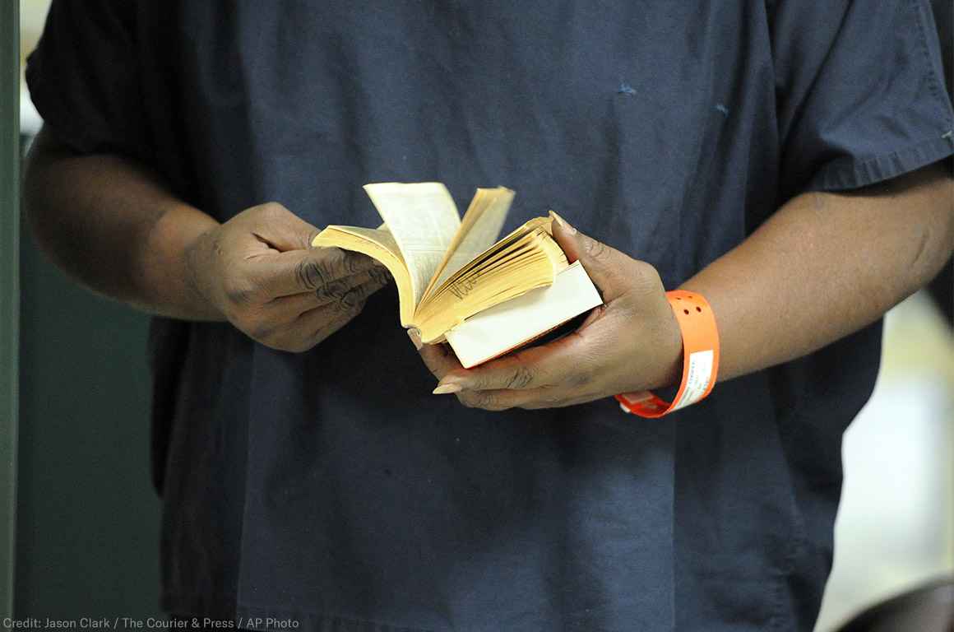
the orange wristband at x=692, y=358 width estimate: 2.6 cm
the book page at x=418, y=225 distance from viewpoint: 103.0 cm
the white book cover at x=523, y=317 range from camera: 99.9 cm
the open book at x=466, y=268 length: 16.5 cm
